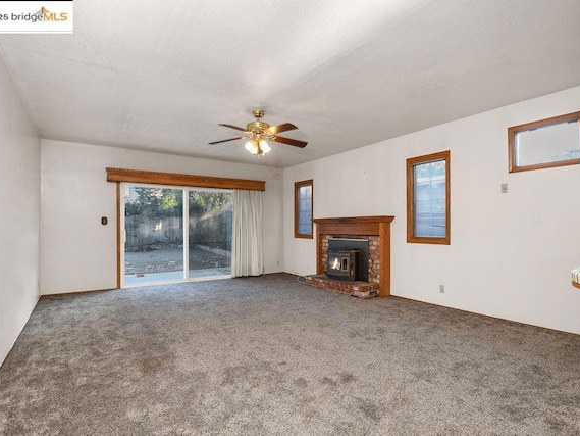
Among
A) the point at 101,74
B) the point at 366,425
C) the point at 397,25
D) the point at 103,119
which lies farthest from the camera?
the point at 103,119

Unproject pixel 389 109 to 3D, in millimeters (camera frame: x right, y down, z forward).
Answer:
(1255, -1355, 3998)

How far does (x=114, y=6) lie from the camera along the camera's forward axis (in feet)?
7.03

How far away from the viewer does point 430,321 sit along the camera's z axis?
3.84 m

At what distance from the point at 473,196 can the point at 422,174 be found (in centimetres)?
94

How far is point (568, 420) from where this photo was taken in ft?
6.11

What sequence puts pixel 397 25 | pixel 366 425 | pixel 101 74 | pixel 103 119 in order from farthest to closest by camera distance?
pixel 103 119 → pixel 101 74 → pixel 397 25 → pixel 366 425

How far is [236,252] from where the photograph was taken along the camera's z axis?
7144mm

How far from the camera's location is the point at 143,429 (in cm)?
184

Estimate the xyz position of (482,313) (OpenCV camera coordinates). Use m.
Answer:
(2.45, 1.22, 4.02)

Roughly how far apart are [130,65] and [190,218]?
406 centimetres

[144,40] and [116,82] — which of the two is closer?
[144,40]

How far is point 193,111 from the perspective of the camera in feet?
13.5

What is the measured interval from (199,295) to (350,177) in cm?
345

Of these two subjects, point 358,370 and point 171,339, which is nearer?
point 358,370

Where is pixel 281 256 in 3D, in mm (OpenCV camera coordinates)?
(-196, 958, 7950)

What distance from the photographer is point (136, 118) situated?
4431 mm

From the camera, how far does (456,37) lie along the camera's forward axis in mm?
2433

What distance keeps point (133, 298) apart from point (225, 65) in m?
3.97

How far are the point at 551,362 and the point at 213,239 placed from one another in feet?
19.4

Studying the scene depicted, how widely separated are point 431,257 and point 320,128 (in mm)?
2515

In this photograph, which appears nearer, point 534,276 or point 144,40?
point 144,40

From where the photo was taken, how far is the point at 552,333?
330cm
